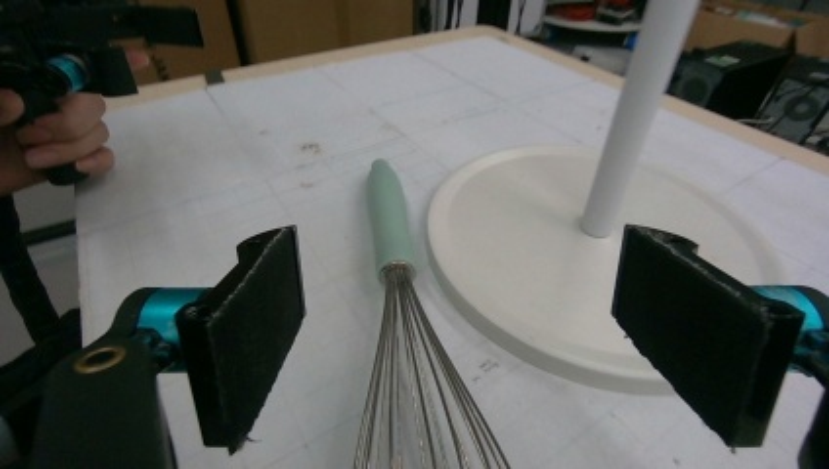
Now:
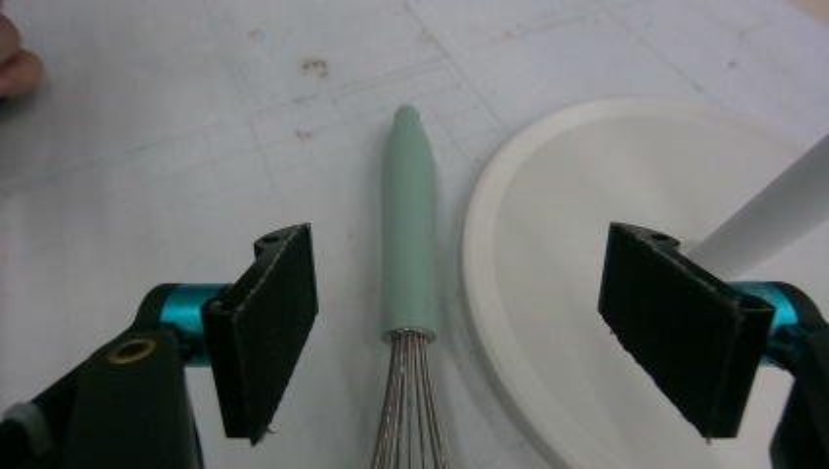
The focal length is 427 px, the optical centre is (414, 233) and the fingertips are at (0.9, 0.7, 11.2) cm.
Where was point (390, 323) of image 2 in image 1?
[382, 262]
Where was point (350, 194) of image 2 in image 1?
[344, 215]
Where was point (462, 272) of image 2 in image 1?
[430, 250]
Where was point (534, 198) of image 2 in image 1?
[474, 203]
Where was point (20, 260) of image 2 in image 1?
[102, 271]
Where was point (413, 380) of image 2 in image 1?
[404, 300]
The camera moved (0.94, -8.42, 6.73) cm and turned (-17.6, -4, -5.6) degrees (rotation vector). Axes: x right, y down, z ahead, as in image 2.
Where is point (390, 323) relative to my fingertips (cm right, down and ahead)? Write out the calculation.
Same point in image 1: (382, 262)
Lens distortion: small
Corrected for the turn = (382, 262) rotated by (17.6, 4, 5.6) degrees = (415, 127)
Disparity in y = 127 - 323 = -196 px
Pixels from centre = 127 - 233 = -106 px
Depth = (focal length × move down - pixels from centre × move ahead) / disparity = (427 × (-8.42) - (-106) × 6.73) / (-196) = (-3595.34 - (-713.38)) / (-196) = -2881.96 / (-196) = 14.7 cm
Right of the camera = (x - centre x) × depth / focal length = (390 - 414) × 14.7 / 427 = -0.8 cm
Down from the camera = (y - centre y) × depth / focal length = (323 - 233) × 14.7 / 427 = 3.1 cm
Offset = (right, down, depth) - fingertips = (-0.8, 3.1, 14.7) - (0.9, 0.7, 11.2) = (-1.7, 2.4, 3.5) cm
Between the fingers? no
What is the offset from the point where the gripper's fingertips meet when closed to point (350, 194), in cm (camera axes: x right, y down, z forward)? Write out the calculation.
Same point in image 1: (344, 215)
Lens distortion: small
Corrected for the turn = (344, 215) rotated by (17.6, 4, 5.6) degrees = (380, 73)
Disparity in y = 73 - 194 = -121 px
Pixels from centre = 73 - 233 = -160 px
Depth = (focal length × move down - pixels from centre × move ahead) / disparity = (427 × (-8.42) - (-160) × 6.73) / (-121) = (-3595.34 - (-1076.8)) / (-121) = -2518.54 / (-121) = 20.8 cm
Right of the camera = (x - centre x) × depth / focal length = (350 - 414) × 20.8 / 427 = -3.1 cm
Down from the camera = (y - centre y) × depth / focal length = (194 - 233) × 20.8 / 427 = -1.9 cm
Offset = (right, down, depth) - fingertips = (-3.1, -1.9, 20.8) - (0.9, 0.7, 11.2) = (-4.0, -2.6, 9.6) cm
Between the fingers? no
